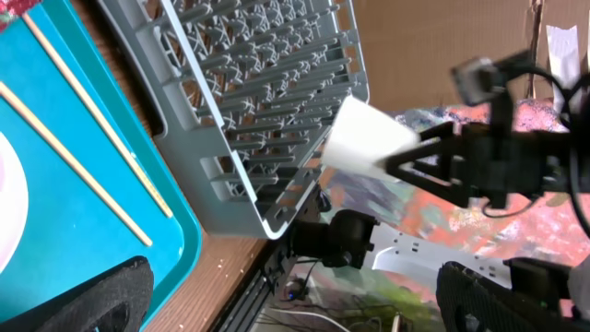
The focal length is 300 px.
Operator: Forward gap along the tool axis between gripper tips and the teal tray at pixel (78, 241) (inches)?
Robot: Looks like 5.7 inches.
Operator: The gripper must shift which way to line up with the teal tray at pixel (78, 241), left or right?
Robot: The answer is left.
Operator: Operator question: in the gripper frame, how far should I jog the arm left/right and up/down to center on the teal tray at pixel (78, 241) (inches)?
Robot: Move the gripper 7.9 inches to the left and 4.4 inches down.
